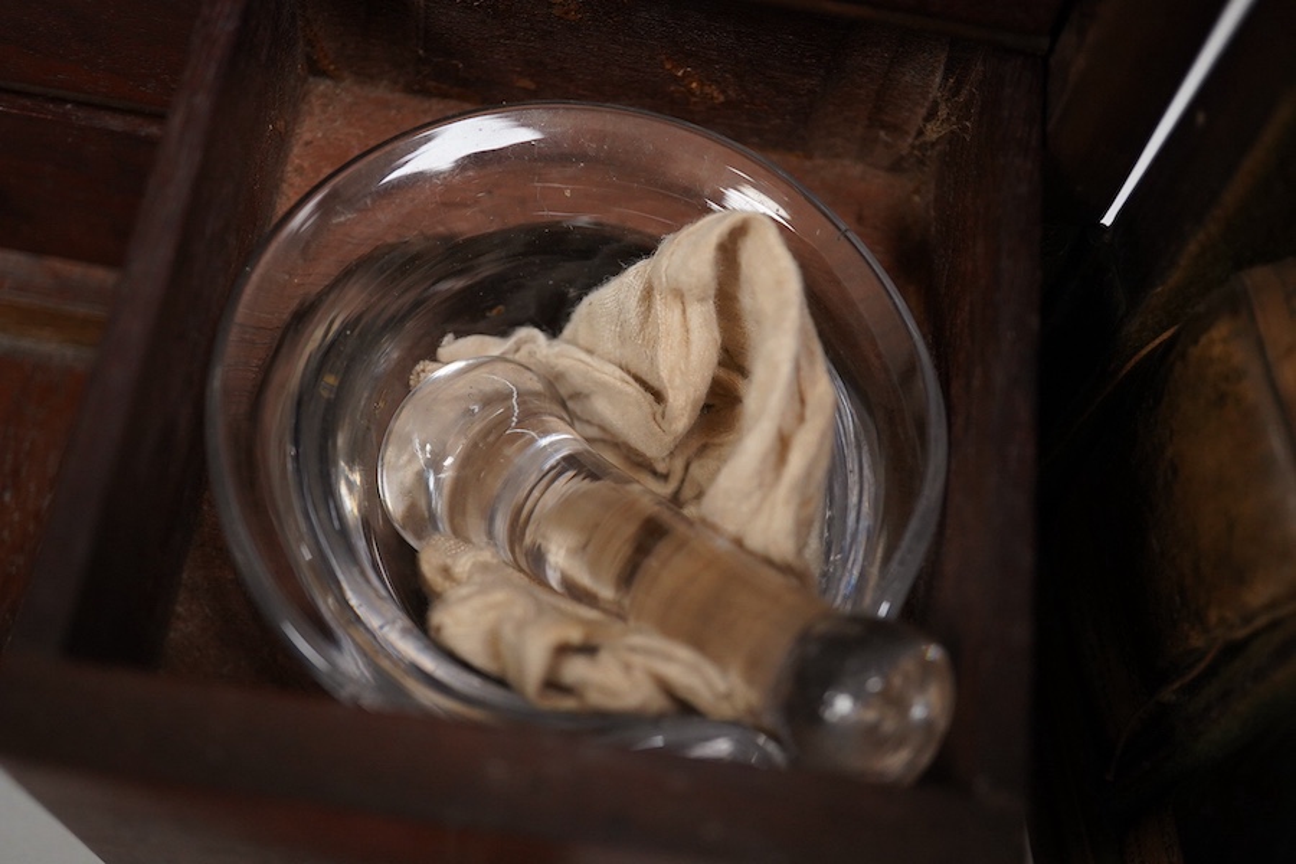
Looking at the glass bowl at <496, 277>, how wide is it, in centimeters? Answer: 7.9
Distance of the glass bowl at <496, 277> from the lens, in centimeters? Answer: 21.6
